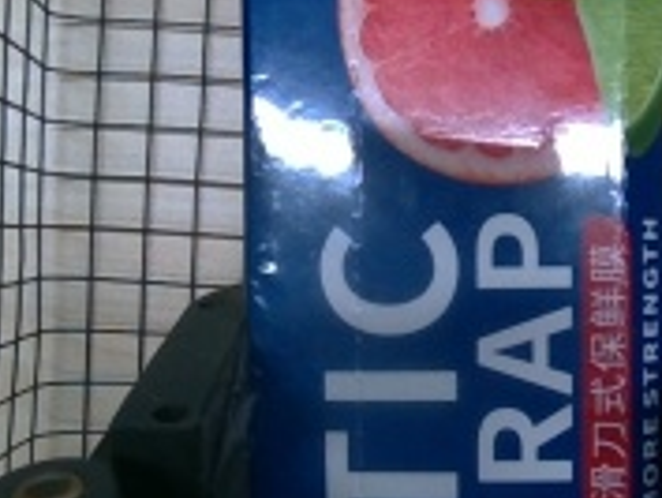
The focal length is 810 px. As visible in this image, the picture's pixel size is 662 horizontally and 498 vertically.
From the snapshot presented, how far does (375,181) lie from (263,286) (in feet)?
0.045

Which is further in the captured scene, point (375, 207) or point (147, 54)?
point (147, 54)

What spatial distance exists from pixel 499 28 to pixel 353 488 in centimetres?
4.3

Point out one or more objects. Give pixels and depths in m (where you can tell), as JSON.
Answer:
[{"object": "black wire mesh basket", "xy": [57, 125]}, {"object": "blue plastic-wrap carton", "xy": [461, 308], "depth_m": 0.071}]

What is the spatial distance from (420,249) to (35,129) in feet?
0.524

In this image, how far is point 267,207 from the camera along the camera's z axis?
7.5 centimetres

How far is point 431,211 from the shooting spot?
0.072m

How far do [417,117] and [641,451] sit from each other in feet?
0.118

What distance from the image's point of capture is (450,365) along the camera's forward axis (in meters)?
0.071

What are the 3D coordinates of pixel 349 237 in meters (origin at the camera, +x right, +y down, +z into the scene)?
(0.002, -0.001, 0.073)

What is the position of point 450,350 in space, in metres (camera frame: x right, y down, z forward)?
(0.011, 0.009, 0.071)

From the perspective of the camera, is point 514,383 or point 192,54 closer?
point 514,383

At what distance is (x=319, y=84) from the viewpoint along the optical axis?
74mm

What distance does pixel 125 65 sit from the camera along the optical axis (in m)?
0.208

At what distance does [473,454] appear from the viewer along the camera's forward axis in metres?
0.070

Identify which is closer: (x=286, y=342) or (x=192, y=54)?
(x=286, y=342)

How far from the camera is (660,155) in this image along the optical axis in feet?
0.236

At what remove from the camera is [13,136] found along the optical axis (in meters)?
0.206
